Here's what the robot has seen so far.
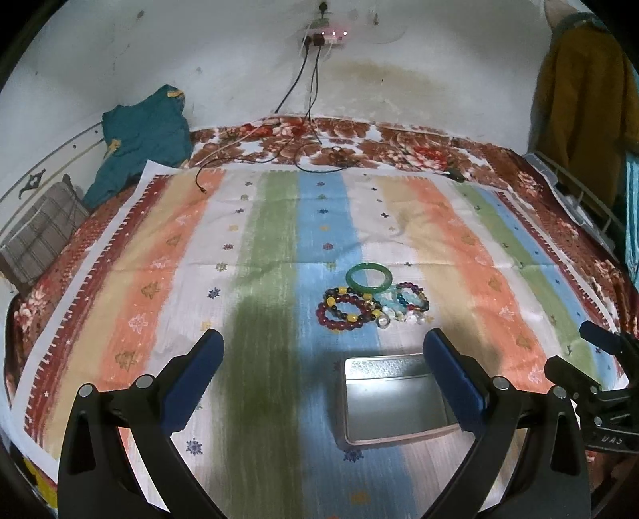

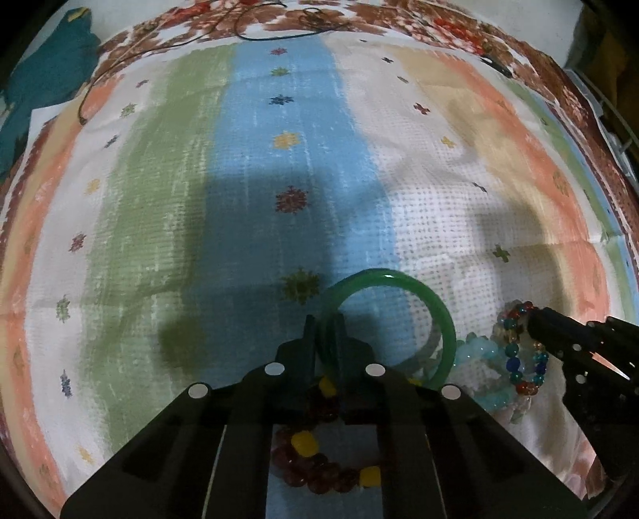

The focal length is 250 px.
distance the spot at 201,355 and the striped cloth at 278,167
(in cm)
13.0

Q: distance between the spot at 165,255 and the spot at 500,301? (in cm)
22.1

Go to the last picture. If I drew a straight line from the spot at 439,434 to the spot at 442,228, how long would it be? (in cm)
12.5

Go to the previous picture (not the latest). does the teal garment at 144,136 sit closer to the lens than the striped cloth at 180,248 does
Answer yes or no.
no

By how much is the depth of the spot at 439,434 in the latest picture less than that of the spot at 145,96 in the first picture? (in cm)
64.7

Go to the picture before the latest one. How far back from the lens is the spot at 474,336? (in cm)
33.1

